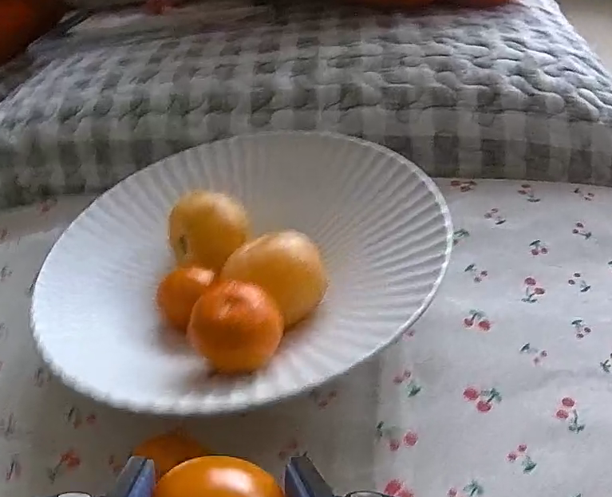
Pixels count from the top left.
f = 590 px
(1) Camera distance of the point at (420, 72)?
Solution: 15.2 in
(2) Quick one: depth of the point at (431, 398)?
Solution: 10.0 in
(3) Range to the point at (86, 107)?
Solution: 16.7 in
(4) In terms of depth, which comes first from the camera: the point at (598, 278) or the point at (457, 175)?
Solution: the point at (598, 278)
(5) Find the distance between the point at (122, 76) and the camera.
Solution: 17.3 in
